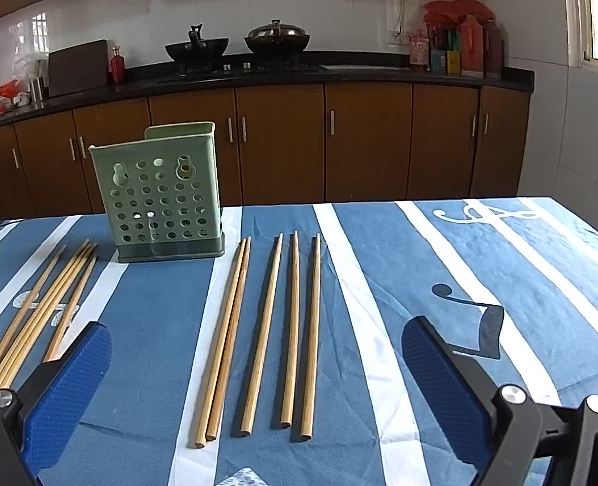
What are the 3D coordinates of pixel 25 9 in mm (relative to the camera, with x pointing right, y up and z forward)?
(-1676, 1466, 1318)

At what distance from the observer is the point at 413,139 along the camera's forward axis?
1.504m

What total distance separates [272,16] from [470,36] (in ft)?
3.550

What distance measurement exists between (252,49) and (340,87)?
1.585ft

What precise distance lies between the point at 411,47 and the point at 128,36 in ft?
5.352

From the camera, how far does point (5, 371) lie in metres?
0.205

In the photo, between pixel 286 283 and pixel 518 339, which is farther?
pixel 286 283

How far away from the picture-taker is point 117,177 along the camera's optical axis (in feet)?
1.049

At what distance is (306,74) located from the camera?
131.9 centimetres

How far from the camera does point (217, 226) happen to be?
0.373 meters

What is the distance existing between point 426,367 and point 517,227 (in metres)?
0.461

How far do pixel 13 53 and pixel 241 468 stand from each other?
256.1 centimetres

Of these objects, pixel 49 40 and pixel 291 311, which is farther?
pixel 49 40

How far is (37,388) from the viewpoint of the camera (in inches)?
2.55

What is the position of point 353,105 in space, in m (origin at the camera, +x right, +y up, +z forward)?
(0.243, 0.578, 1.401)

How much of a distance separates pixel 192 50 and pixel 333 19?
85.2cm

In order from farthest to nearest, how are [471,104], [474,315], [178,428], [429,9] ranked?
[429,9] > [471,104] > [474,315] > [178,428]

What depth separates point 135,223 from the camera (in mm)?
351

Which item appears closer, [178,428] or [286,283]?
[178,428]

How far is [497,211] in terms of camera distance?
502mm

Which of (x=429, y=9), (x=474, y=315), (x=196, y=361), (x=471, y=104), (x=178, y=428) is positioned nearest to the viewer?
(x=178, y=428)

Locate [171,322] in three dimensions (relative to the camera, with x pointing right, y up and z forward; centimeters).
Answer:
(-11.2, -7.2, 29.2)

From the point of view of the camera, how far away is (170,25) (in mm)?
1576
